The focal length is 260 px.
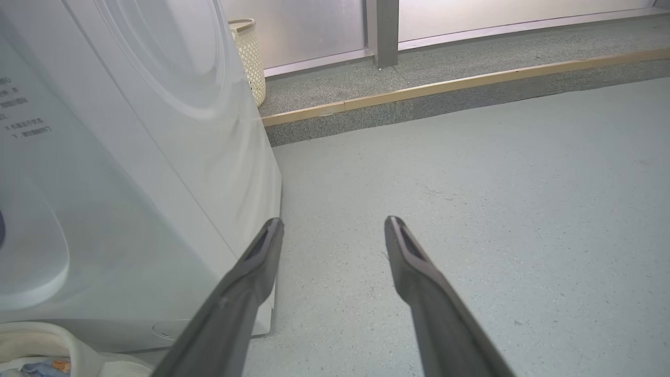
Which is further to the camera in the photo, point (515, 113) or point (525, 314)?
point (515, 113)

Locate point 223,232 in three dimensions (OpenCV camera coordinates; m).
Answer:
(-0.150, 0.060, 0.349)

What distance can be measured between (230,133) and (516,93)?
1024mm

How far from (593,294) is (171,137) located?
710 mm

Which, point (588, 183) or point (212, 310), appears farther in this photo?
point (588, 183)

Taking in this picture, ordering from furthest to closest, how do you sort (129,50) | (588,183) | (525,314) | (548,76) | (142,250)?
(548,76) → (588,183) → (525,314) → (142,250) → (129,50)

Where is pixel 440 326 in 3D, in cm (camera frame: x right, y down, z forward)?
(2.9, 3.7, 6.8)

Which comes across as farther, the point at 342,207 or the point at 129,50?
the point at 342,207

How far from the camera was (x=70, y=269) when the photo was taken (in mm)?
264

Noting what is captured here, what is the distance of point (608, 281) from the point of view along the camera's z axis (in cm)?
45.5

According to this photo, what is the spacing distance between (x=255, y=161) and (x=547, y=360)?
62.6cm

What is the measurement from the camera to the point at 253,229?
465 mm

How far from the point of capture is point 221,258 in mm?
331

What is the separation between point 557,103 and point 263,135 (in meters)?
1.040

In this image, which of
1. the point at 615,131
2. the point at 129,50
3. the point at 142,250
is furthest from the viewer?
the point at 615,131

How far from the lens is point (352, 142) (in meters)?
0.916

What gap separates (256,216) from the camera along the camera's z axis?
490 mm

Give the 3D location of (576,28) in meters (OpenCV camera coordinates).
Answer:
(1.107, -0.733, 1.106)

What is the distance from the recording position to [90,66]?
177 millimetres

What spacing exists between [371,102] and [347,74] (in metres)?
0.233

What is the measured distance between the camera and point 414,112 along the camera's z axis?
942 mm

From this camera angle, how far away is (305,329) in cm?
47.8

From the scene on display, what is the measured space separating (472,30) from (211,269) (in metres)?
1.342
